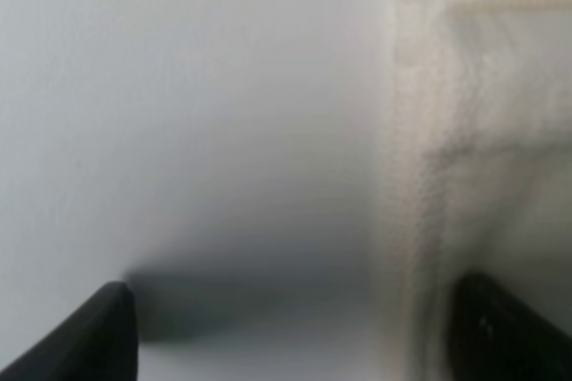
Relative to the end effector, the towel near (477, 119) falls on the right.
